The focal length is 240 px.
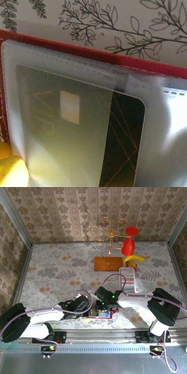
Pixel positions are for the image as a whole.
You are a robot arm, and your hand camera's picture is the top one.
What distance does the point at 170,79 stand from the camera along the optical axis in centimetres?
6.8

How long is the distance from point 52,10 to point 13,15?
0.068 ft

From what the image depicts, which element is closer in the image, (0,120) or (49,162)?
(49,162)

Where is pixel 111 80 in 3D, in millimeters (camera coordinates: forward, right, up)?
(75, 5, 4)

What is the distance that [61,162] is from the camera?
0.096m

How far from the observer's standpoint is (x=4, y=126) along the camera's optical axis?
125 mm

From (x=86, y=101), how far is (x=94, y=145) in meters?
0.016

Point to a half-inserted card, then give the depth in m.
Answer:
[122, 144], 0.079 m

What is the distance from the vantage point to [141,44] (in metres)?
0.082

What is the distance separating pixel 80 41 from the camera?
0.305ft

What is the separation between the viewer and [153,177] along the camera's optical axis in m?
0.078

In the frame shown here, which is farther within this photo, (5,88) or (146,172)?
(5,88)

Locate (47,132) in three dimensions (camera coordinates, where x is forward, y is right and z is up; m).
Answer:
(0.095, -0.018, -0.015)

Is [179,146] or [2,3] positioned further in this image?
[2,3]

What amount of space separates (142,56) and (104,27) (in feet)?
0.056

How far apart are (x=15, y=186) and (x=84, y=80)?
0.058 m

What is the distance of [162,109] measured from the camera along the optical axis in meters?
0.069

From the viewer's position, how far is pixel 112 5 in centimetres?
8.4
